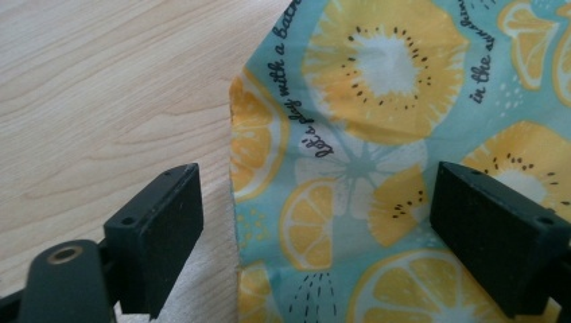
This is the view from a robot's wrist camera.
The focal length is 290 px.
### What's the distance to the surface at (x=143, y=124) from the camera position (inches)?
5 inches

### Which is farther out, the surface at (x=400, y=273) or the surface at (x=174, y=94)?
the surface at (x=174, y=94)

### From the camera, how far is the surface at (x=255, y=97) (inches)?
4 inches

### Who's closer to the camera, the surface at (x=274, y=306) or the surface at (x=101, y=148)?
the surface at (x=274, y=306)

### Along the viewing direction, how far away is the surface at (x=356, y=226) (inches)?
4 inches

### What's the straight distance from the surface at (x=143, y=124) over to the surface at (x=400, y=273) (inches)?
4 inches

